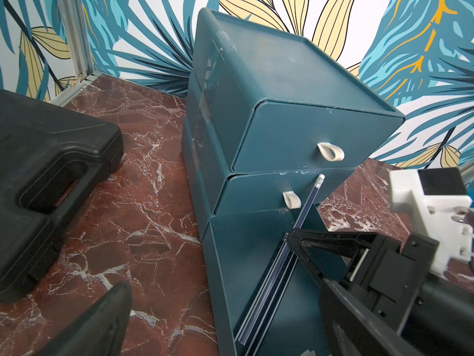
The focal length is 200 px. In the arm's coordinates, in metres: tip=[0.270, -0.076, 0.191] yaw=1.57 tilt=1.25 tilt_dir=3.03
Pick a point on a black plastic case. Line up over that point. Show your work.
Black plastic case: at (21, 147)
Where the gripper would land: (172, 341)
Offset right in the picture ~ -0.221 m
Offset up in the picture ~ 0.165 m
Picture right, in the arm's axes = (cos(yaw), sin(yaw)) = (cos(1.57), sin(1.57)) = (0.001, 1.000)
Picture up, in the arm's axes = (-sin(yaw), cos(yaw)) = (-1.000, 0.001)
Move = offset right * picture right + offset up * picture up = -0.221 * (0.001, 1.000) + 0.165 * (-1.000, 0.001) = (-0.165, -0.221) m
New position = tip + move = (0.270, -0.076) + (-0.165, -0.221) = (0.105, -0.297) m
Length of the move = sqrt((-0.165)**2 + (-0.221)**2) = 0.276 m
Already lined up (within 0.02 m)? 0.276 >= 0.02, so no
